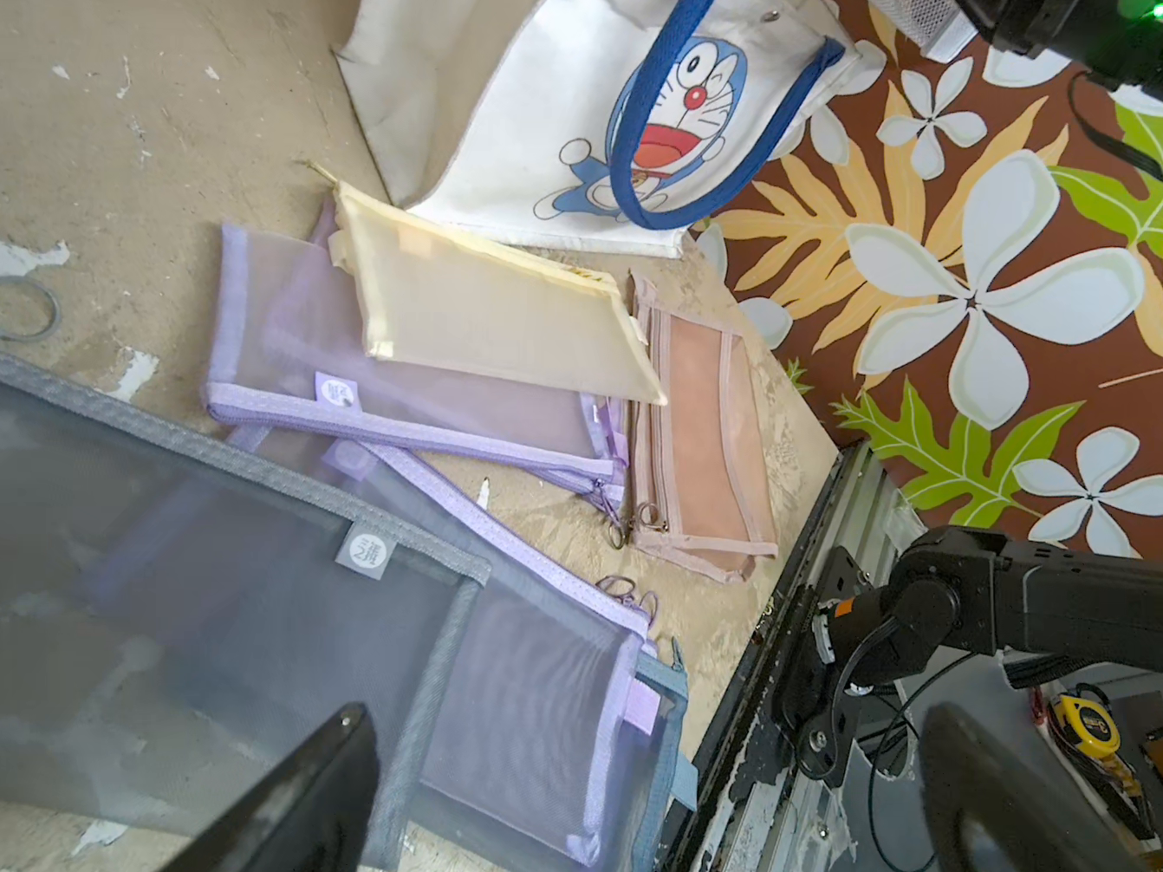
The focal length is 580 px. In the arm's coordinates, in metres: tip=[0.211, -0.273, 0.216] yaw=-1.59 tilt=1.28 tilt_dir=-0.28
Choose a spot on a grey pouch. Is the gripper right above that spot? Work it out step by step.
Grey pouch: at (92, 543)
Going straight down, the gripper lands at: (298, 855)
Error right in the image ≈ -0.103 m
Error up in the image ≈ 0.081 m
Image right, in the arm's axes = (cos(yaw), sin(yaw)) = (cos(-1.59), sin(-1.59)) = (-0.019, -1.000)
Image up, in the arm's axes = (-sin(yaw), cos(yaw)) = (1.000, -0.019)
Move = error right × image right + error up × image up = -0.103 × (-0.019, -1.000) + 0.081 × (1.000, -0.019) = (0.083, 0.101) m
New position = tip + move = (0.211, -0.273) + (0.083, 0.101) = (0.294, -0.172) m
Distance to move = √(0.083² + 0.101²) = 0.131 m
Lined up (within 0.02 m)? 0.131 ≥ 0.02, so no
